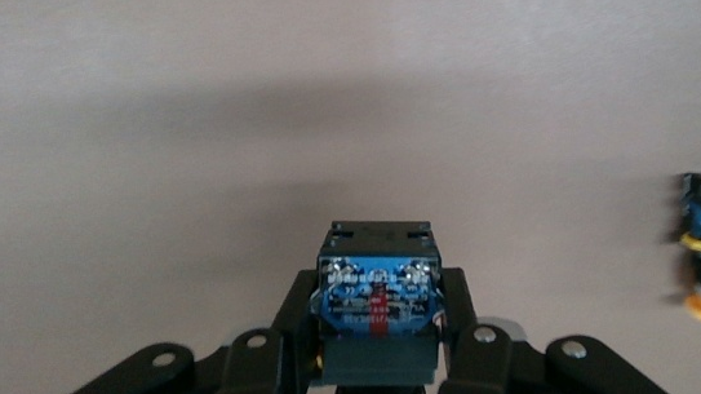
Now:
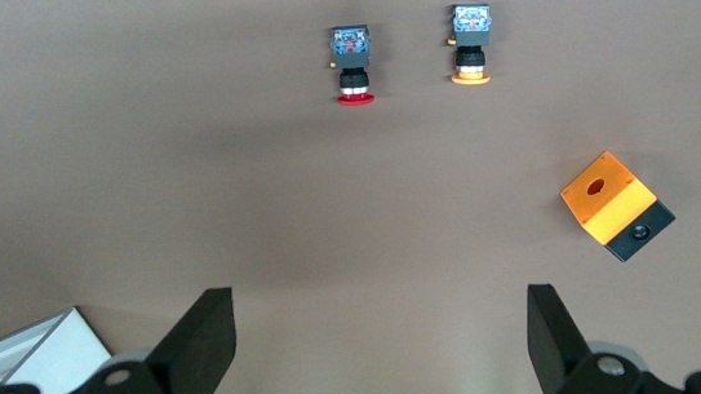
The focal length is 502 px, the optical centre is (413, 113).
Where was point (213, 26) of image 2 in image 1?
[264, 187]
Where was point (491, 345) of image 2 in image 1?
out of view
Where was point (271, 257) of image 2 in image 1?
out of view
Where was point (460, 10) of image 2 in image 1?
out of view
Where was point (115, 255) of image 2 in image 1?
out of view
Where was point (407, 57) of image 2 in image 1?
[597, 259]
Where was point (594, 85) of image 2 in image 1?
out of view
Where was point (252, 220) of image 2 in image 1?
out of view
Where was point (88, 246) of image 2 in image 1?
out of view
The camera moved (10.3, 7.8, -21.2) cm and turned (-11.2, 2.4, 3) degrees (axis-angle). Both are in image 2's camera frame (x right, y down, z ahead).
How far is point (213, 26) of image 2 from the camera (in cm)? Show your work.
In image 1: (264, 187)
Lens distortion: small
Without the rotation = (264, 187) rotated by (11.2, -2.4, -3) degrees = (244, 97)
Parallax in y = 97 - 26 = 71 px
Pixels from centre = 97 - 113 = -16 px
Depth = (focal length × move down - pixels from centre × move ahead) / parallax = (502 × 7.8 - (-16) × (-21.2)) / 71 = (3915.6 - 339.2) / 71 = 3576.4 / 71 = 50.4 cm
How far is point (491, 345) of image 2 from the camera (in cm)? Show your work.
In image 1: out of view, so can't triangulate
Depth by eye ≈ 62.9 cm
